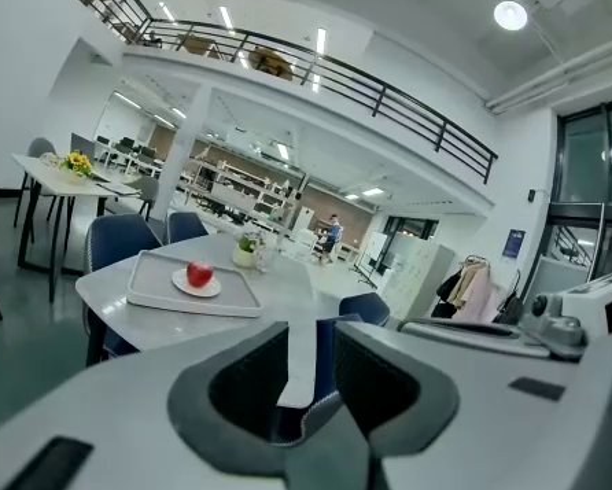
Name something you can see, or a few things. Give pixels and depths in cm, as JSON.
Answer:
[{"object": "apple", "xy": [201, 275], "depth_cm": 57.9}]

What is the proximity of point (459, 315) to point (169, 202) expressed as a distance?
15.371ft

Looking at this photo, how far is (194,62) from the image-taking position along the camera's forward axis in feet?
7.790

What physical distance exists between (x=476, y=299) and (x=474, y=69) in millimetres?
4101

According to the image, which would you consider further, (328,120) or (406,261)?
(406,261)

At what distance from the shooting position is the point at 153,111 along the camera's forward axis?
4.120m

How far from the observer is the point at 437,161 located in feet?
9.167

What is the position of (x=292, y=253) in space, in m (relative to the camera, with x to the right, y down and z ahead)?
(-0.348, 0.223, 5.525)

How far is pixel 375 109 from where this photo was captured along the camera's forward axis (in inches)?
108.67

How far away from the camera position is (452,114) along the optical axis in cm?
287.4

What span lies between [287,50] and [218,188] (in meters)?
2.682

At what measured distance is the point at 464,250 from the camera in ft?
10.915

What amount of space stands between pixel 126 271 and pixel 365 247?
6.239m

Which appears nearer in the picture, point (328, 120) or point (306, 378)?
point (306, 378)

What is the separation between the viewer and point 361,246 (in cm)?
627.0

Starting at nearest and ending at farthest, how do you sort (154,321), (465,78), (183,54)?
(154,321)
(183,54)
(465,78)

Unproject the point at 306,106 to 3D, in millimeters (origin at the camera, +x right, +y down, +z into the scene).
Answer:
(8, -2005, 2625)

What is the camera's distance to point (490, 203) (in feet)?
9.665
